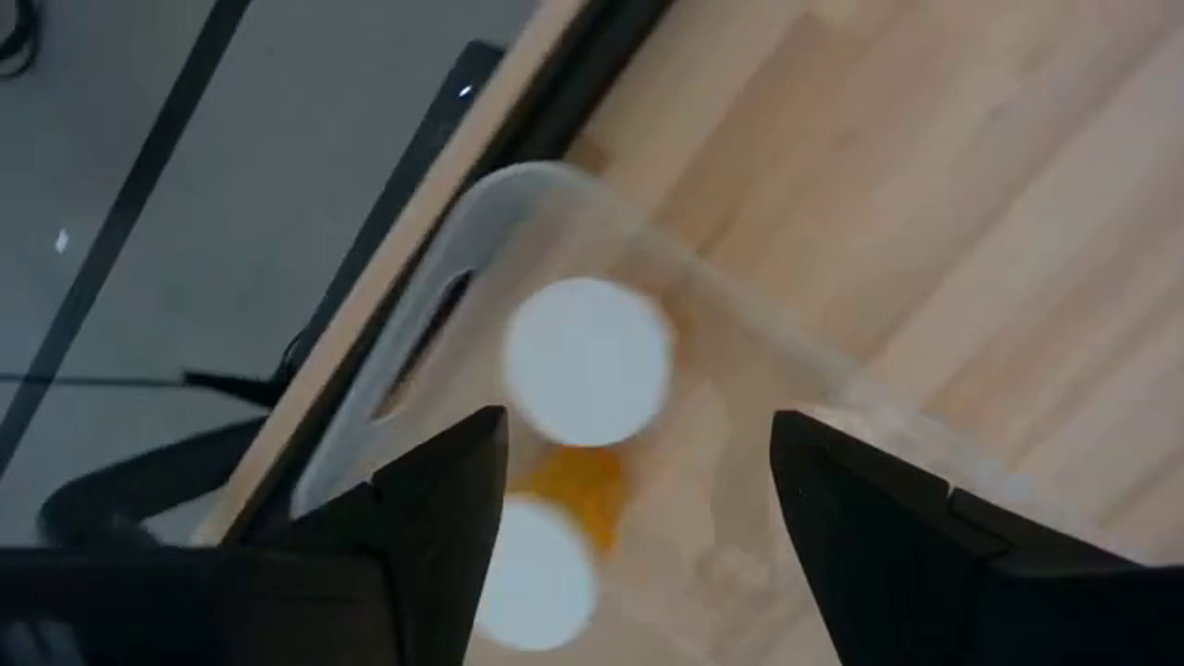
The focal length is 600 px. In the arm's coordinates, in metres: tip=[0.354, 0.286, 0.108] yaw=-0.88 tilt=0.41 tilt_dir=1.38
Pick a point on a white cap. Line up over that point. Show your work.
White cap: at (591, 361)
Going straight down, the gripper lands at: (708, 379)
Gap right in the image ≈ -0.023 m
Gap up in the image ≈ 0.011 m
Image right, in the arm's axes = (cos(yaw), sin(yaw)) = (cos(-0.88), sin(-0.88)) = (0.637, -0.771)
Image up, in the arm's axes = (-sin(yaw), cos(yaw)) = (0.771, 0.637)
Move = gap right × image right + gap up × image up = -0.023 × (0.637, -0.771) + 0.011 × (0.771, 0.637) = (-0.006, 0.025) m
Goal = tip + move = (0.354, 0.286) + (-0.006, 0.025) = (0.348, 0.311) m
Length of the move = √((-0.006)² + 0.025²) = 0.026 m
Lined up before the move (within 0.02 m)? 0.026 ≥ 0.02, so no
